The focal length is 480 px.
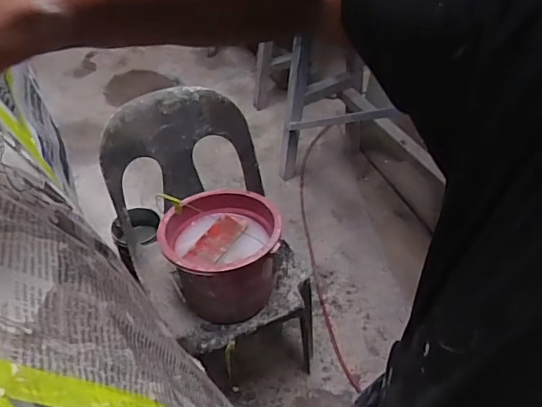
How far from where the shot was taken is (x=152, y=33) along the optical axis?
27.9 cm

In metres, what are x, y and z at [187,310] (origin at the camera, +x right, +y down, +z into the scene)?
(-0.205, 0.262, 1.176)

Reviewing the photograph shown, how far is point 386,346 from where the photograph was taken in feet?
5.035

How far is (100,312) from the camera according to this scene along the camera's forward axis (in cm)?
28.5

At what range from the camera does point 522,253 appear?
0.268 m

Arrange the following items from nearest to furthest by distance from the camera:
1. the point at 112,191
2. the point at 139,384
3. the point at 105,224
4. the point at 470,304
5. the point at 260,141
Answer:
the point at 139,384
the point at 470,304
the point at 112,191
the point at 105,224
the point at 260,141

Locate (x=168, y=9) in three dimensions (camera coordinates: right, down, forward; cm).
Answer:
(-5.6, -10.6, 26.3)

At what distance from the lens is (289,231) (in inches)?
73.96

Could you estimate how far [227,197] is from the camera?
1192 mm

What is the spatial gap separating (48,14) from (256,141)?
2157 millimetres

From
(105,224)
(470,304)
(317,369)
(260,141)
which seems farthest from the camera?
(260,141)

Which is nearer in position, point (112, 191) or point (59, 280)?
point (59, 280)

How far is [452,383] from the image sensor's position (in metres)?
0.318

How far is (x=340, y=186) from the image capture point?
206.4cm

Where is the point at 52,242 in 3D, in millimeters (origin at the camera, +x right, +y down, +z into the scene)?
(-135, 24, 298)

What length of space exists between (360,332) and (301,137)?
3.509 ft

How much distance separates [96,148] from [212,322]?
4.254ft

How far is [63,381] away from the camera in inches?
9.19

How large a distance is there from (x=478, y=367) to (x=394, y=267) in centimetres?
147.8

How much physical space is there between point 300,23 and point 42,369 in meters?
0.262

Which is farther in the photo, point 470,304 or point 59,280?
point 470,304

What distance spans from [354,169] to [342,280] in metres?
0.618
